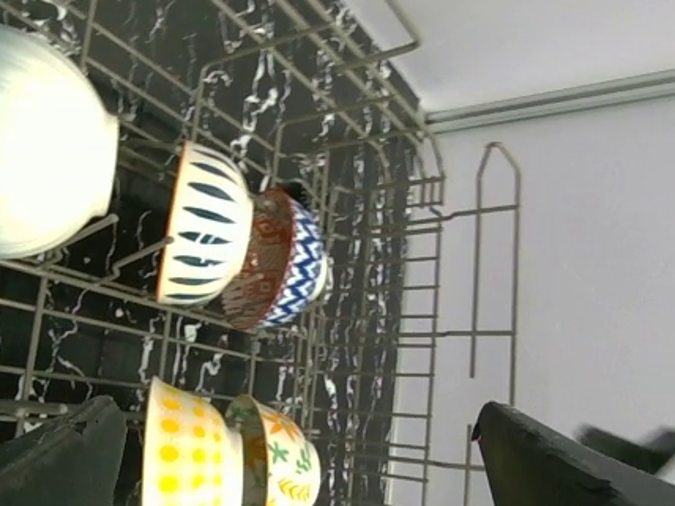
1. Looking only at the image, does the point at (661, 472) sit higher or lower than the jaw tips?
Lower
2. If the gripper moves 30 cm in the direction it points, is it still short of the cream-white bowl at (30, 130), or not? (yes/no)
No
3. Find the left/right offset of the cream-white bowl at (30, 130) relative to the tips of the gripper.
127 mm left
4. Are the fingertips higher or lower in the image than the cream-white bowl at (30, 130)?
Lower
